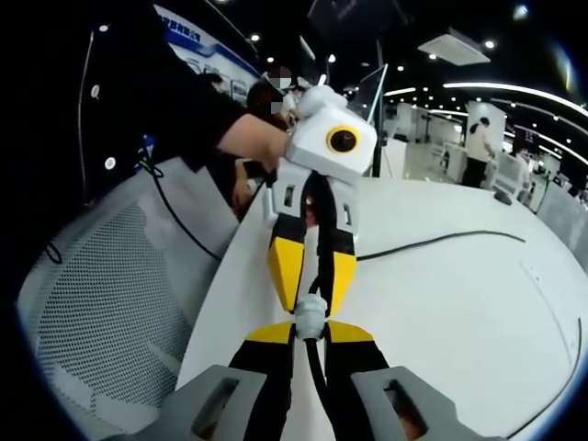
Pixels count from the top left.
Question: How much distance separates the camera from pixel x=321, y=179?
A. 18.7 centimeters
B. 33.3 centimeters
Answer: A

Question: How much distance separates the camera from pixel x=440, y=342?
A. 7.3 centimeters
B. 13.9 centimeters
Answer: B

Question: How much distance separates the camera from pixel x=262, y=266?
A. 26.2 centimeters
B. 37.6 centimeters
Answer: A

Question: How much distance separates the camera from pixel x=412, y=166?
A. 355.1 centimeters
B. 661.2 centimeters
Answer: A

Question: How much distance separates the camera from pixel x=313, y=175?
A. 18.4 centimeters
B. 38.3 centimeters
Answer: A

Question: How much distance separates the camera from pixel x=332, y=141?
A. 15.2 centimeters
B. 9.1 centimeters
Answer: A

